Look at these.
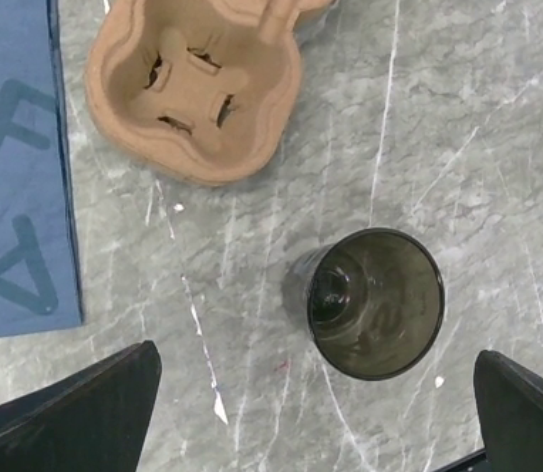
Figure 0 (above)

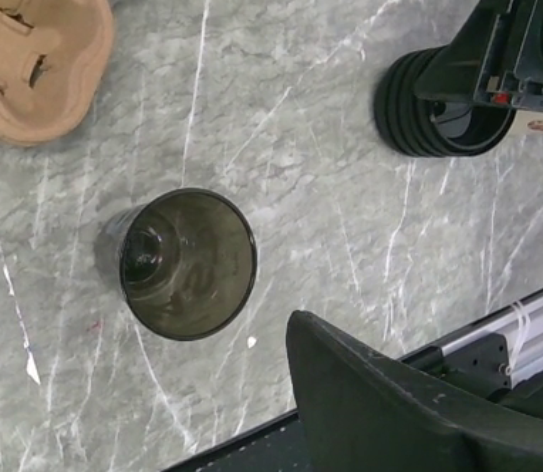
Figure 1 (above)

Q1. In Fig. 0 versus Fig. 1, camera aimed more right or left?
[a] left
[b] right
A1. a

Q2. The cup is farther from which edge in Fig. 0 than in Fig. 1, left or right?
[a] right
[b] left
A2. b

